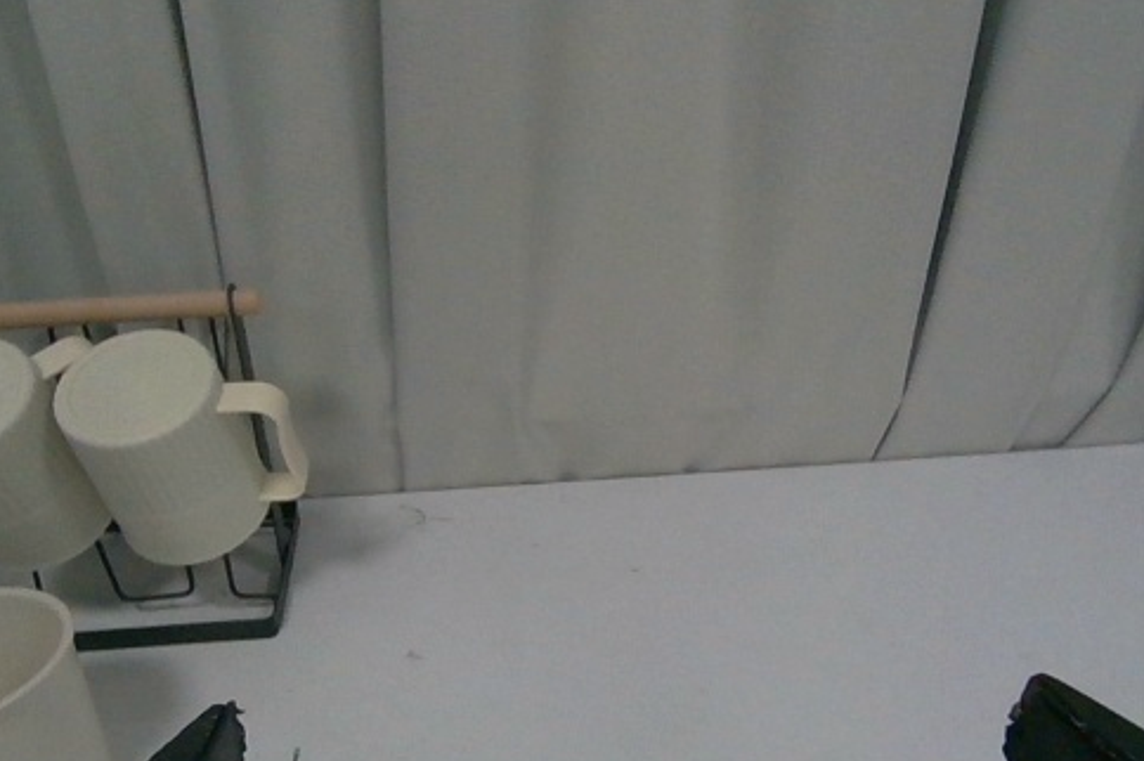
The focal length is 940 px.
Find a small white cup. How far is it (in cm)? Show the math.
Position in the image: (145, 410)
Opposite edges: (125, 333), (247, 536)
Size in the image = √((247 - 125)² + (536 - 333)²) = 237 px
Actual size ≈ 11.7 cm
Distance from the camera = focal length × actual size / size in the image = 940 × 11.7 / 237 = 46.4 cm
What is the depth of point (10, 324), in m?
0.481
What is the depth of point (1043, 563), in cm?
57.7
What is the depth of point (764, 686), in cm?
48.9
